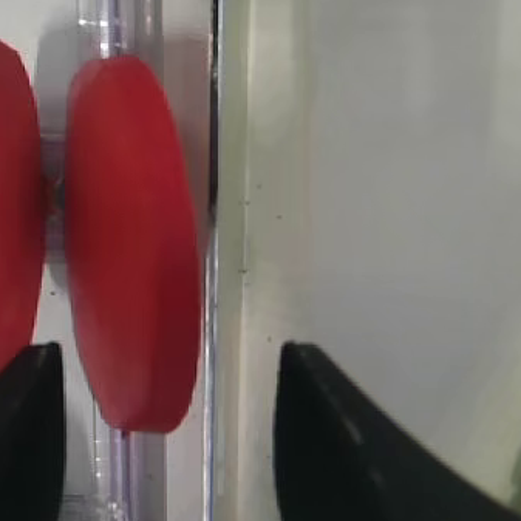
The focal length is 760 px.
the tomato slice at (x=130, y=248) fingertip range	3 centimetres
